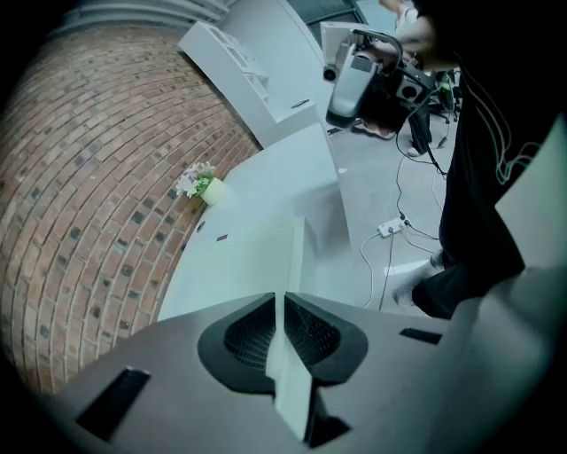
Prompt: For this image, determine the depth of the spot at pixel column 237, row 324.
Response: approx. 62 millimeters

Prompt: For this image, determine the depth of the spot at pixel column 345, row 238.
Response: approx. 187 millimeters

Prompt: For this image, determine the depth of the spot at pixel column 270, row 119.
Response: approx. 980 millimeters

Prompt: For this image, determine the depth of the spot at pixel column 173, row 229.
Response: approx. 499 millimeters

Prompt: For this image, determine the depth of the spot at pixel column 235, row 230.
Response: approx. 367 millimeters

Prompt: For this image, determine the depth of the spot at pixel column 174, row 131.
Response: approx. 531 millimeters

